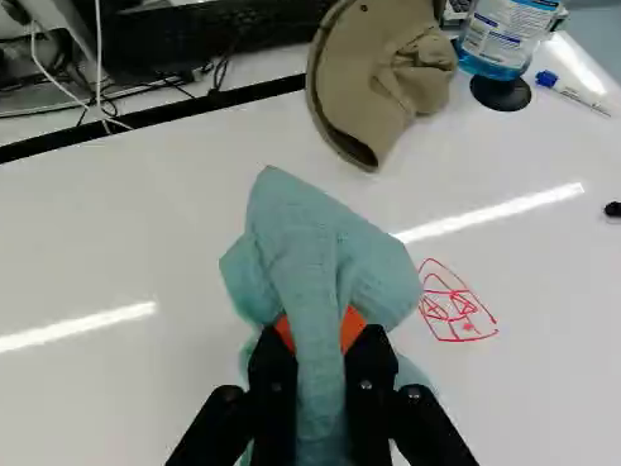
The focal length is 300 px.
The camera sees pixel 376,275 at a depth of 15.1 centimetres.
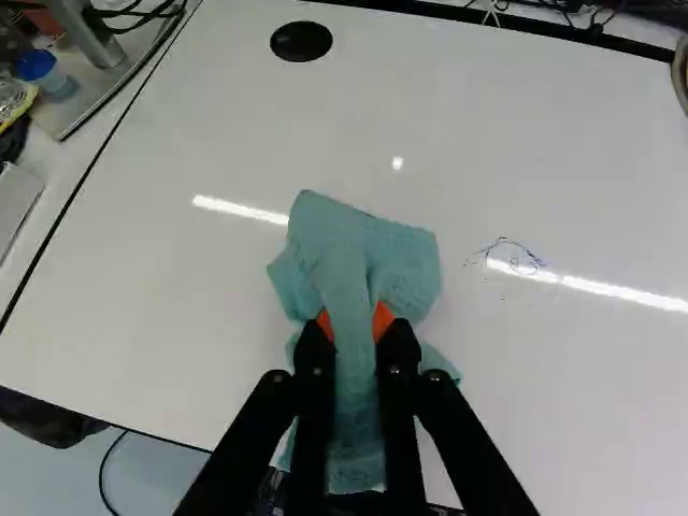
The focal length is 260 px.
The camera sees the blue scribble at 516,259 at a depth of 26.3 centimetres.
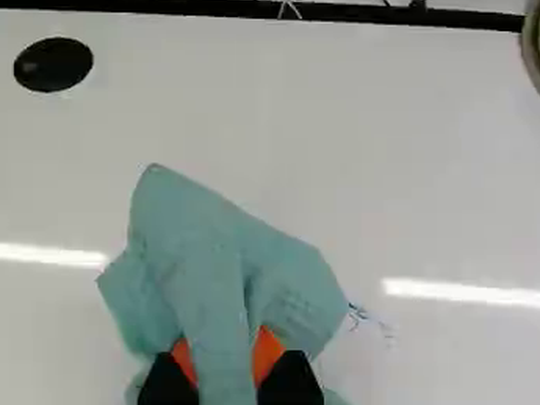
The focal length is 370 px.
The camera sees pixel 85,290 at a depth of 29.2 centimetres.
